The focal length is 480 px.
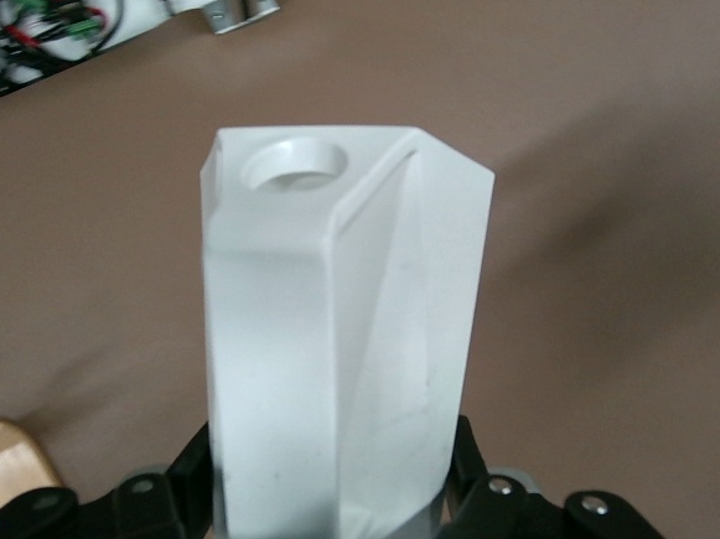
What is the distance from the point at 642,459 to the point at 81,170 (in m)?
0.74

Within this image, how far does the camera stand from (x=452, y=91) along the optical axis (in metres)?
0.60

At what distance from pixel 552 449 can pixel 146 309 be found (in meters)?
0.49

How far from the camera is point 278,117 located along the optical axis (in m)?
0.57

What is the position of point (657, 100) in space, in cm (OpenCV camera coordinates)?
(39.7, -22.5, 63.1)

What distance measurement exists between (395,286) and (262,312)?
0.03 m

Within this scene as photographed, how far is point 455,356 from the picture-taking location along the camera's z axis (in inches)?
5.00

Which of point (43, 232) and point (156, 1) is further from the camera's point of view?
point (156, 1)

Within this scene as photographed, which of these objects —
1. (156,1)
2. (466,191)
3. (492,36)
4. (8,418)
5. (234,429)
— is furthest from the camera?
(492,36)

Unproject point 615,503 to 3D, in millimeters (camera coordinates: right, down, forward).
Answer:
(55, 51, 102)

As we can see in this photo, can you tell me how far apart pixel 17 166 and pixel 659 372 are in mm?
787

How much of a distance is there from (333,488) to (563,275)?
549mm

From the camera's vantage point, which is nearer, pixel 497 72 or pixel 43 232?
pixel 43 232

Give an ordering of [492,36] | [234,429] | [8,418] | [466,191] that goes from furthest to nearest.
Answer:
[492,36] > [8,418] > [466,191] > [234,429]

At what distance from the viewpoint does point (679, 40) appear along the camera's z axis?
646 millimetres

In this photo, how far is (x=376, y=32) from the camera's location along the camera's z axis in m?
0.59

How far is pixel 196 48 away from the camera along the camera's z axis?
22.30 inches

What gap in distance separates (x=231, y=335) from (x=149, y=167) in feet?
1.69

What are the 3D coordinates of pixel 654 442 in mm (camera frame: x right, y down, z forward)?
(360, 212, 574)

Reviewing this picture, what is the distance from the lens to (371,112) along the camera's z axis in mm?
582

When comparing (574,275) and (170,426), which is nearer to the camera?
(170,426)

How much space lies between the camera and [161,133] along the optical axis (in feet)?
1.80

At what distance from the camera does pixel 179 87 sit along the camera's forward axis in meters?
0.56
